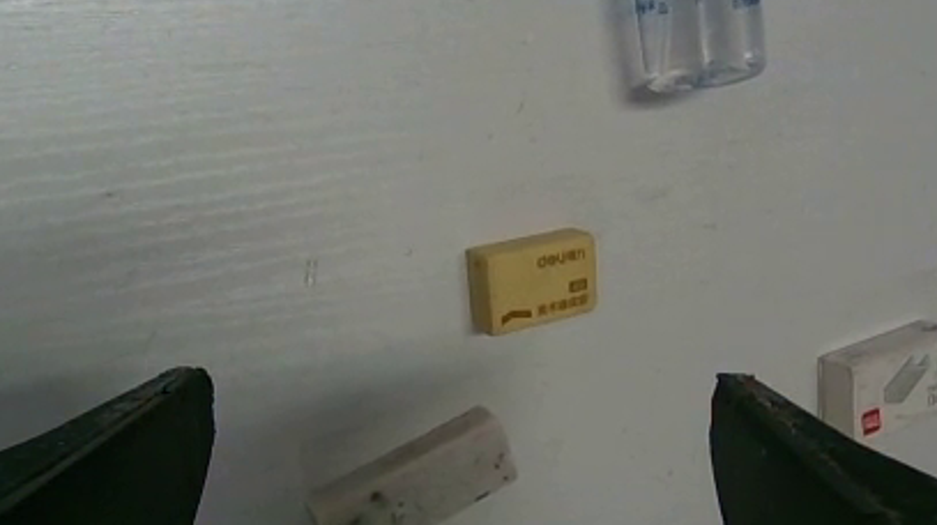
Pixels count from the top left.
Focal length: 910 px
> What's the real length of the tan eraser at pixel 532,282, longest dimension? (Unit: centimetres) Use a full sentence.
Judging from the image, the tan eraser at pixel 532,282 is about 3.4 cm long.
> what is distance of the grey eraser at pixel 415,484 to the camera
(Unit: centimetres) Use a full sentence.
From the lens, the grey eraser at pixel 415,484 is about 23.3 cm away.
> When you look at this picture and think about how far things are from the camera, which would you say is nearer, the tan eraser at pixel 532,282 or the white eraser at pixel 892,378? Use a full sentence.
Depth-wise, of the tan eraser at pixel 532,282 and the white eraser at pixel 892,378, the nearer is the tan eraser.
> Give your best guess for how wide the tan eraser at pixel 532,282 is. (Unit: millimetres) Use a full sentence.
To grasp the tan eraser at pixel 532,282, the gripper must open about 23 mm.
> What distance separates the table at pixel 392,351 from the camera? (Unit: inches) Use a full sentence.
The camera sees the table at pixel 392,351 at a depth of 9.2 in.
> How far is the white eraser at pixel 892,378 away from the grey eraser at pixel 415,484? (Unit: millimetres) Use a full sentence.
The grey eraser at pixel 415,484 lies at a distance from the white eraser at pixel 892,378 of about 175 mm.
